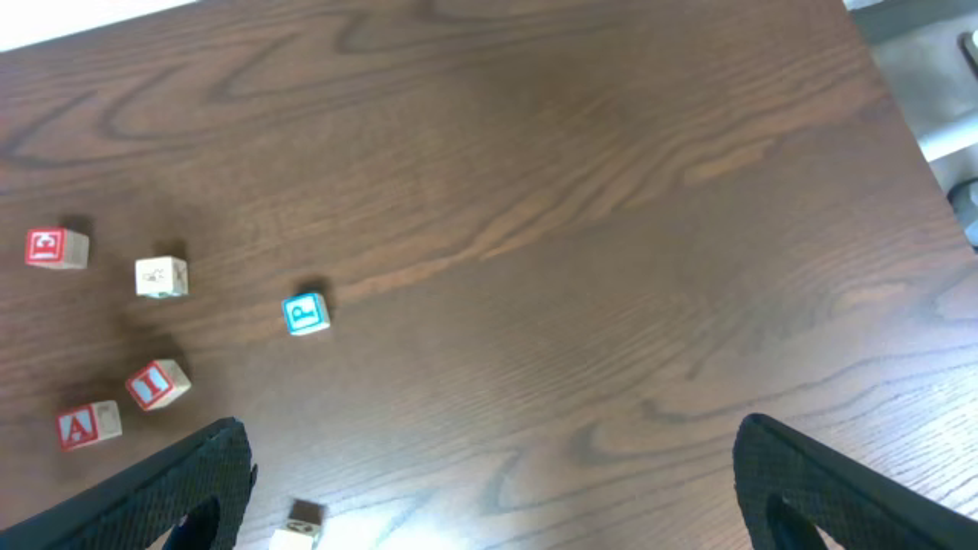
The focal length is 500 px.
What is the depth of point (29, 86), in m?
0.475
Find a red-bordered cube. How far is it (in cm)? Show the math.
Position in the image: (55, 249)
Edges: (56, 228), (56, 268)
Span in pixels = 268 − 228 = 40 px
Physical span ≈ 3.4 cm
Depth = focal length × physical span ÷ span in pixels = 500 × 3.4 ÷ 40 = 42.5 cm
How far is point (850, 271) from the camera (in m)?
0.509
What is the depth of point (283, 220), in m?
0.473
